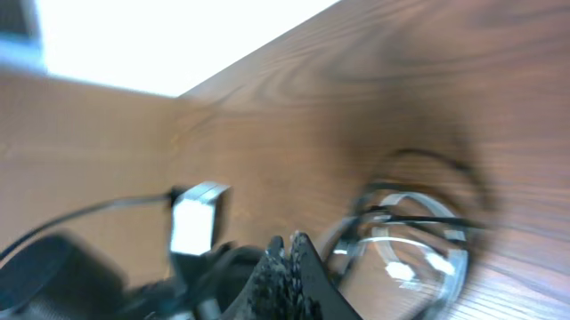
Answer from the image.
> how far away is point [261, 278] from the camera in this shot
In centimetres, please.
~6.7 cm
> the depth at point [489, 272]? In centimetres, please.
~25.5 cm
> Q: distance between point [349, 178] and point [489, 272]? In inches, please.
~7.0 in
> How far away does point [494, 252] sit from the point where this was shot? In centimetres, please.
~25.2 cm
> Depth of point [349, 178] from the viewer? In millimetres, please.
~385 mm
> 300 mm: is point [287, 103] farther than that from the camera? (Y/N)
Y
